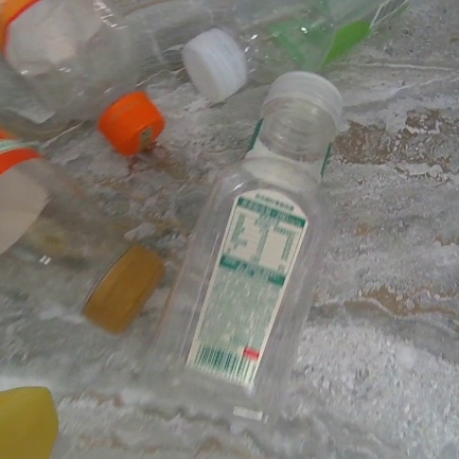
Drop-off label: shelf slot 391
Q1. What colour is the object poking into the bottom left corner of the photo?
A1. It is yellow.

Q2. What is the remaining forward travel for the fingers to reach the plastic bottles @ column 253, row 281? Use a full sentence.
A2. Only counting the approach direction, the plastic bottles @ column 253, row 281 is forward of the fingertip plane by 7.3 cm.

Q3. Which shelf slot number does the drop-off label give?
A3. Slot 391

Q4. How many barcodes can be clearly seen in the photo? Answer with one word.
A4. One

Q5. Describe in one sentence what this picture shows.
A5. Several clear plastic bottles with caps in different colours lie on a grey and brown marbled surface.

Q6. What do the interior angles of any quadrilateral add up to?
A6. They add up to 360 degrees.

